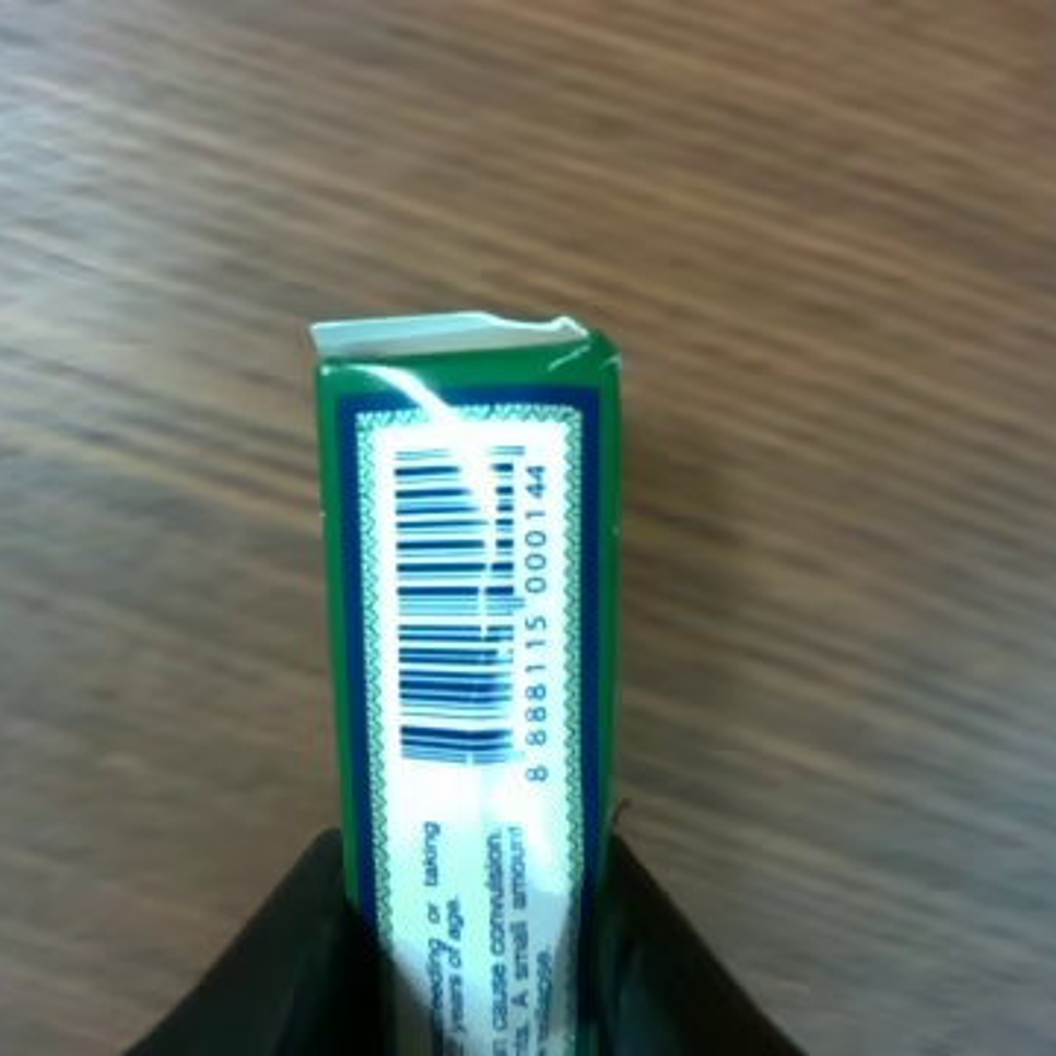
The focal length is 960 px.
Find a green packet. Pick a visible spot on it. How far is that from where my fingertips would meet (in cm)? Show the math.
Where the fingertips would meet: pixel (469, 875), depth ≈ 9.5 cm
Green packet: pixel (464, 397), depth ≈ 6.8 cm
Ahead = object depth - fingertip depth = 6.8 - 9.5 = -2.7 cm
Right of the fingertips ≈ 0.0 cm
Down from the fingertips ≈ -4.4 cm
Distance = √(ahead² + right² + down²) = √((-2.7)² + 0.0² + (-4.4)²) = 5.2 cm
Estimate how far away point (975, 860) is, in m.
0.111
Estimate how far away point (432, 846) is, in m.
0.073
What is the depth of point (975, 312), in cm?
10.6
